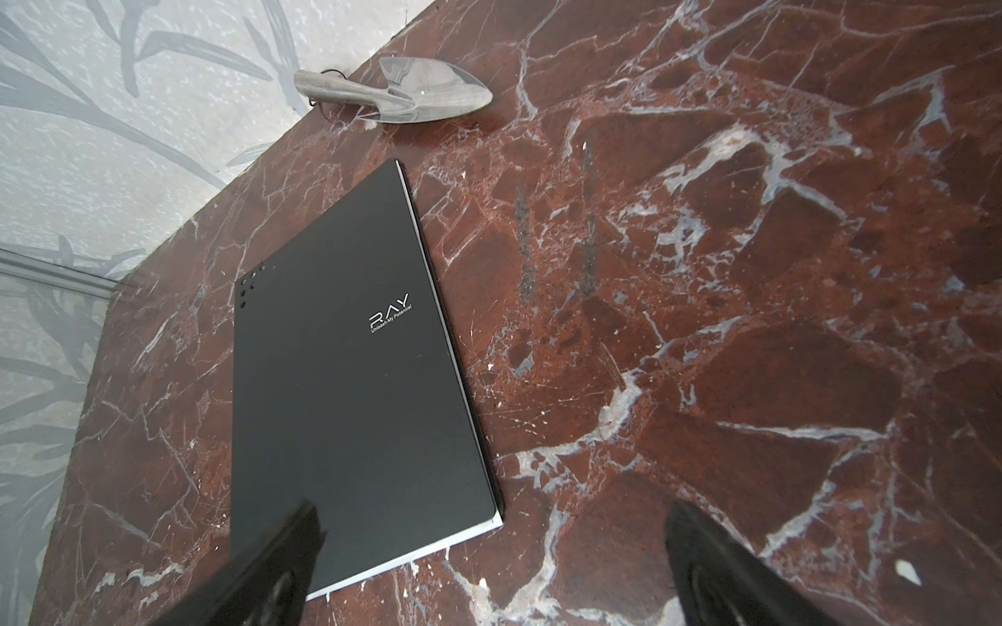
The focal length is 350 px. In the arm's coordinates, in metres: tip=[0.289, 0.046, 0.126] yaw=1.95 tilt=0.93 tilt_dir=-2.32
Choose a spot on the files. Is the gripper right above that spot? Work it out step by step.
Files: at (432, 543)
Spot straight below the gripper: (593, 483)
Offset right in the picture ≈ -0.104 m
Offset up in the picture ≈ -0.036 m
Picture right, in the arm's axes = (cos(yaw), sin(yaw)) = (cos(1.95), sin(1.95)) = (-0.370, 0.929)
Picture up, in the arm's axes = (-sin(yaw), cos(yaw)) = (-0.929, -0.370)
Move = offset right · picture right + offset up · picture up = -0.104 · (-0.370, 0.929) + (-0.036) · (-0.929, -0.370) = (0.072, -0.083) m
New position = tip + move = (0.289, 0.046) + (0.072, -0.083) = (0.361, -0.037) m
Length of the move = √(0.072² + (-0.083)²) = 0.110 m
Lined up (within 0.02 m)? 0.110 ≥ 0.02, so no
